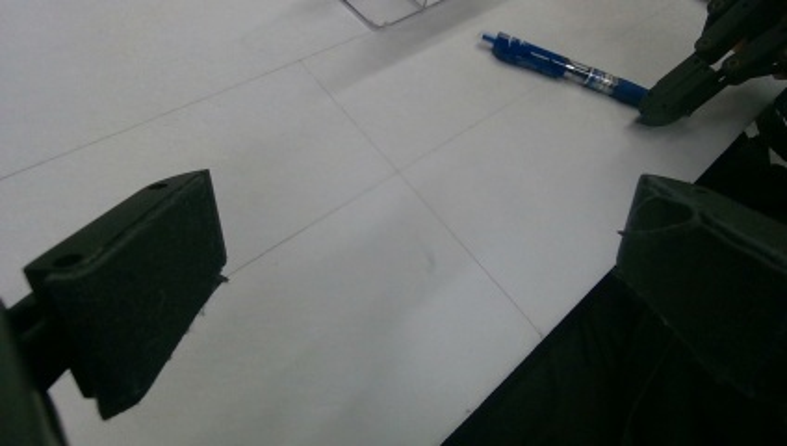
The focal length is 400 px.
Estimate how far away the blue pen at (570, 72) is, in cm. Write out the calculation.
Real span ~ 11.2 cm
Opposite edges: (483, 39), (641, 99)
Span in the image = sqrt((641 - 483)**2 + (99 - 39)**2) = 169 px
Depth = focal length * real span / span in the image = 400 * 11.2 / 169 = 26.5 cm
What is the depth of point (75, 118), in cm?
19.2
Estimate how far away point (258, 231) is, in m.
0.18
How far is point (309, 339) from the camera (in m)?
0.17
